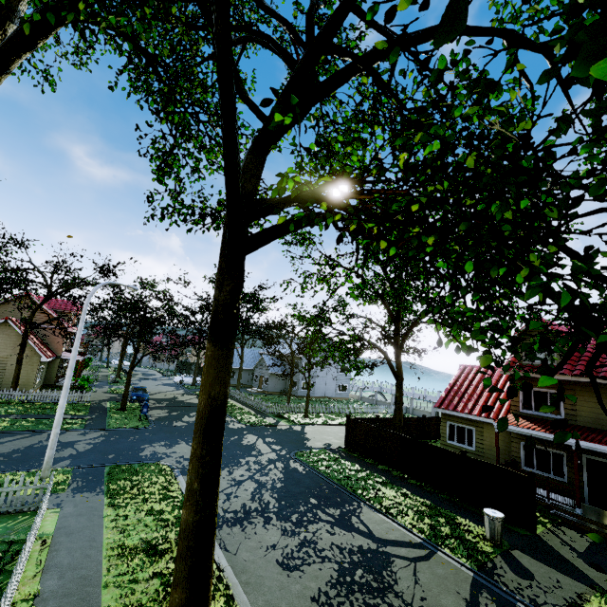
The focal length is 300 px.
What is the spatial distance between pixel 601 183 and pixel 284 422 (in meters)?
28.7

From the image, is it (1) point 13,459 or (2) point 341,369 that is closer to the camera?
(1) point 13,459

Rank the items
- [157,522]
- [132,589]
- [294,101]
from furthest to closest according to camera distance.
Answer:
[157,522]
[132,589]
[294,101]

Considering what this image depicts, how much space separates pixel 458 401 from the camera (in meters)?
21.3

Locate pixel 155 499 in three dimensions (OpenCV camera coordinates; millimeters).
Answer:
(-5678, 7492, 11609)

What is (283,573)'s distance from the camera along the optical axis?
27.8 ft

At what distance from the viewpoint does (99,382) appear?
40.5 meters

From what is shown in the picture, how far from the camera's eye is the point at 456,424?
68.9ft

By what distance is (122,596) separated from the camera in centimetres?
701

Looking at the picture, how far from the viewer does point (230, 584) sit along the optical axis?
25.5 ft

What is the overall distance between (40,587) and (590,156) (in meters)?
12.4

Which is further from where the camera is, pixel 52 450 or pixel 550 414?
pixel 550 414

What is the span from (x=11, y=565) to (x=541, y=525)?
18010 millimetres

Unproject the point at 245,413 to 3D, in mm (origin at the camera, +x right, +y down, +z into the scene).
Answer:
(-5862, 11009, 30500)

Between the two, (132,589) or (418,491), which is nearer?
(132,589)

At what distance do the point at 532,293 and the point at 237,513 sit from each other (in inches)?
507

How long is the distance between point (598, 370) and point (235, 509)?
1794 centimetres

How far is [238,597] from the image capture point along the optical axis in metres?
7.40

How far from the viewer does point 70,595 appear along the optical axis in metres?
6.86

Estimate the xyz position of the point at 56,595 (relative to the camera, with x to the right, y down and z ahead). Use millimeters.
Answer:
(-5549, 6550, 6816)

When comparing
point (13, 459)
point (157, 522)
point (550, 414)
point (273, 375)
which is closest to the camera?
point (157, 522)

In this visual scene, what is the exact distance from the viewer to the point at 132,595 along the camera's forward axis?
278 inches

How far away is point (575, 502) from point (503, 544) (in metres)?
7.00
